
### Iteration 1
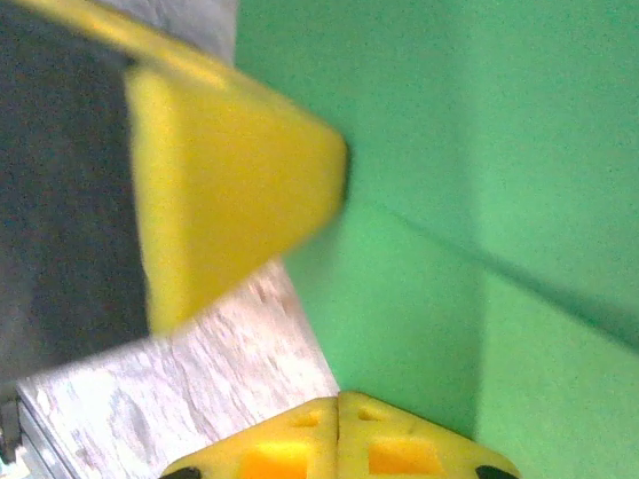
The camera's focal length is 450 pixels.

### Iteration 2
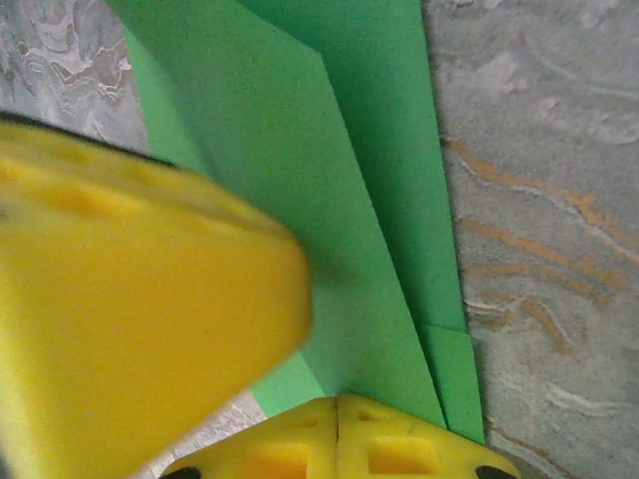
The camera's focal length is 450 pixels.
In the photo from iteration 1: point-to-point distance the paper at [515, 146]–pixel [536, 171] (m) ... 0.005
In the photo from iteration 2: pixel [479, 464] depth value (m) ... 0.062
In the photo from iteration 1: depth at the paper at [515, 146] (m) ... 0.062
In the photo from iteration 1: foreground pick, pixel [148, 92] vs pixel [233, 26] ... pixel [148, 92]
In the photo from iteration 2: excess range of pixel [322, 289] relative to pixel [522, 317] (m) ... 0.023
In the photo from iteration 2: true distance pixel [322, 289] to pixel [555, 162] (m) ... 0.046
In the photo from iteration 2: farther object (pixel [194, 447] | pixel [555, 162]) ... pixel [194, 447]
